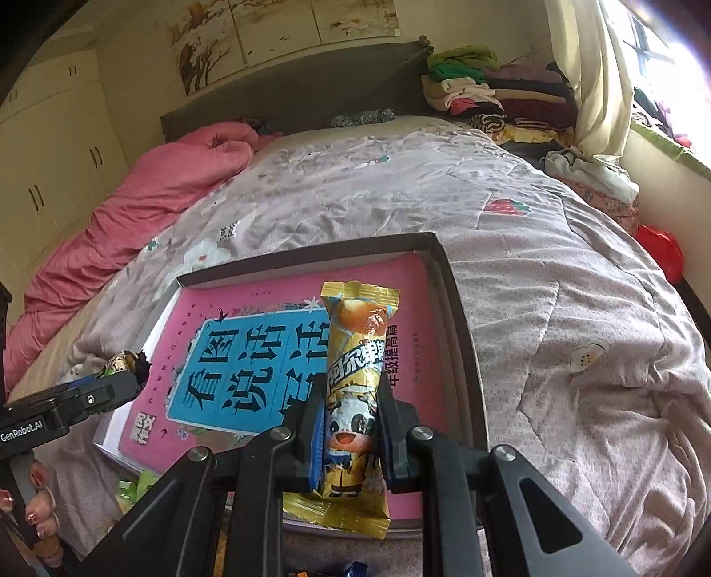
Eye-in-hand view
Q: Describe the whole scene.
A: This is a bedroom with a large bed, pale cupboards on the left and a bright window on the right. A black gripper is in the foreground, holding a packaged snack over a shallow box with a pink and blue printed base. Bedding is bunched up on one side, and folded clothes are stacked near the headboard.
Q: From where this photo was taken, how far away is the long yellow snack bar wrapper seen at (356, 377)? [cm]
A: 10.2 cm
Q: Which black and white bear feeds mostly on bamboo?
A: The giant panda feeds mostly on bamboo.
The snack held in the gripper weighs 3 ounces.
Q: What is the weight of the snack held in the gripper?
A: The snack held in the gripper weighs 3 ounces.
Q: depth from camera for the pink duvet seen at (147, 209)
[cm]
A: 54.7 cm
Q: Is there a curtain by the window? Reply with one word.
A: Yes
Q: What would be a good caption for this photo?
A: A robotic gripper holds a snack in a shiny wrapper above a box on a bed.
